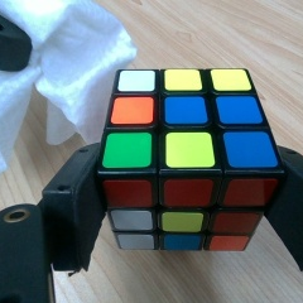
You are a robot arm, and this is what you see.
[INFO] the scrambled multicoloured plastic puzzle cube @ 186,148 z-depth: 0.074 m
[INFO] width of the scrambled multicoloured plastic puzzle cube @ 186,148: 0.047 m
